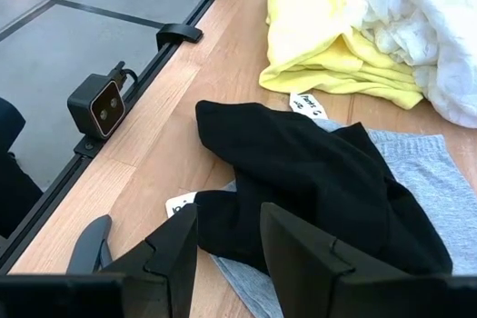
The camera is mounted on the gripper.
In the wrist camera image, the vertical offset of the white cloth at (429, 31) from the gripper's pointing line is 7.8 cm up.
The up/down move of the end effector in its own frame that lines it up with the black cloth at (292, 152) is 2.2 cm down.
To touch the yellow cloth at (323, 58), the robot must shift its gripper 12.9 cm right, 5.2 cm up and 25.2 cm forward.
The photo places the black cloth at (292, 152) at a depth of 25.1 cm.
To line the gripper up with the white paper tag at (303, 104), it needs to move 10.8 cm right.
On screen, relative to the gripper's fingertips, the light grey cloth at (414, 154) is higher.
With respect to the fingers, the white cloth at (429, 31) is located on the right.
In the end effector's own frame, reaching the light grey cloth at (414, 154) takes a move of 20.4 cm right, 3.6 cm down and 18.0 cm forward.
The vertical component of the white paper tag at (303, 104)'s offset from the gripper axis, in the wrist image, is 0.3 cm up.
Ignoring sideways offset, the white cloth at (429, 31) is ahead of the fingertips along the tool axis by 22.2 cm.
